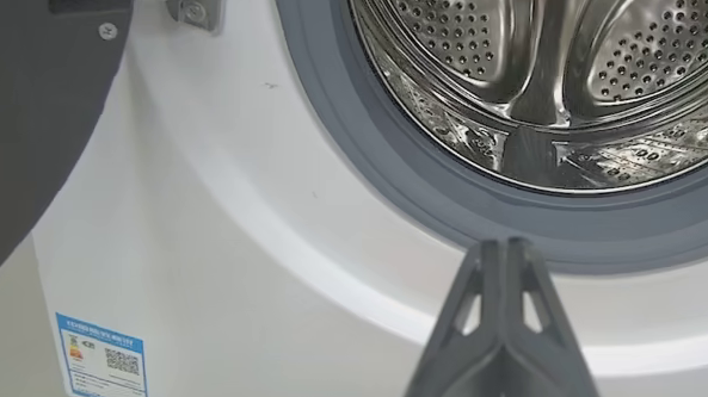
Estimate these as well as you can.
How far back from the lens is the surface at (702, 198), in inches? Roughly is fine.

It's roughly 14 in from the lens.

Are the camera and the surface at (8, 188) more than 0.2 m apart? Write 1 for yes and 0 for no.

1

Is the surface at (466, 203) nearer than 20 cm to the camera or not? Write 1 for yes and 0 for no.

0

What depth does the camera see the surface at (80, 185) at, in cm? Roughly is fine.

Maybe 42 cm.

